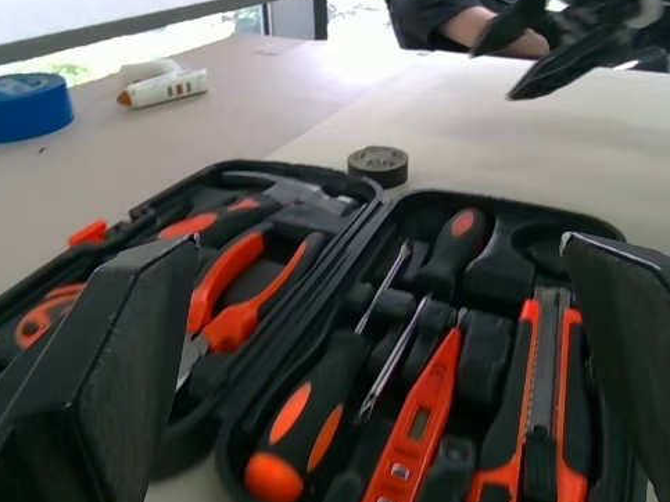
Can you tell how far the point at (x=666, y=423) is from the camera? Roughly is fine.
72mm.
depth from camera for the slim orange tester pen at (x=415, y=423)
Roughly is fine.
Depth: 211mm.
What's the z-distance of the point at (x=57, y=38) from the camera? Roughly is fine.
891mm, roughly.
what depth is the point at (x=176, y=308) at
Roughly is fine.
That's 91mm.
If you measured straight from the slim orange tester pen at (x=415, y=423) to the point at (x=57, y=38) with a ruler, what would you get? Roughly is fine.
I get 937mm.
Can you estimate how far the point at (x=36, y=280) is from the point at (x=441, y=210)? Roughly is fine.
Best guess: 237mm.
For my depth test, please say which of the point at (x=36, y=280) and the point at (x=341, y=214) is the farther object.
The point at (x=341, y=214), by depth.
